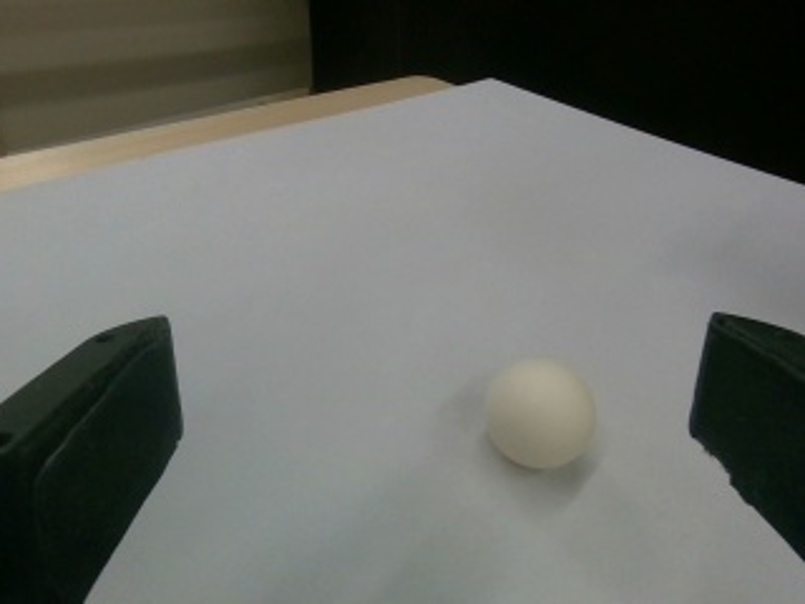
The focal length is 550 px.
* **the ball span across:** 3.9 cm
